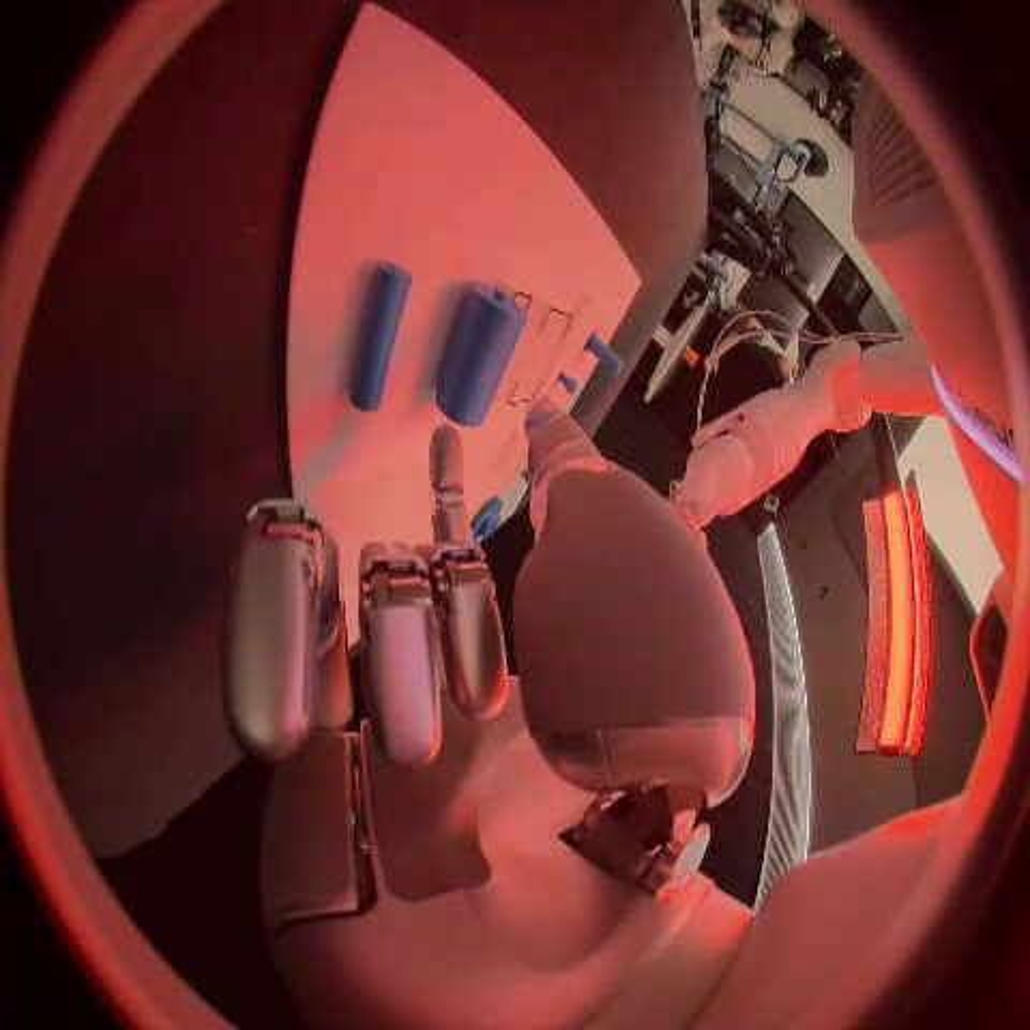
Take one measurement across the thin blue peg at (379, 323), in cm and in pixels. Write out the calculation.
Real span ≈ 4.9 cm
Edge pixels: (359, 408), (394, 266)
Span in pixels = √((394 - 359)² + (408 - 266)²) = 146 px
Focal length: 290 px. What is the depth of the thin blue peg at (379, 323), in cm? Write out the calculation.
Distance = focal length · real span / span in pixels = 290 · 4.9 / 146 = 9.7 cm
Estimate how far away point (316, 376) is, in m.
0.099
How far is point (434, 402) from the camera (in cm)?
17.4
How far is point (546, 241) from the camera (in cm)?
15.2
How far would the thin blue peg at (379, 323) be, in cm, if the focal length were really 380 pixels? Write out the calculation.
Distance = focal length · real span / span in pixels = 380 · 4.9 / 146 = 12.8 cm
